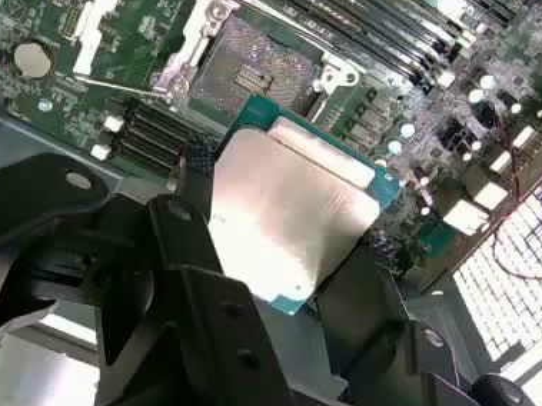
The estimated distance from point (506, 316) to the cpu seen at (291, 215) is 20.3cm.
Out of point (269, 359) and point (183, 135), closest to the camera is point (269, 359).
Of point (296, 80) and the cpu seen at (291, 215), the more remote from the camera is point (296, 80).
Point (479, 385) and point (183, 135) are 26.0cm apart.
Along the camera's viewing axis, point (506, 316) is 30.2cm out.
In this image, point (529, 13) is behind point (479, 385) by roughly 20.6cm.
Point (506, 208) sits 34.1cm from the camera.
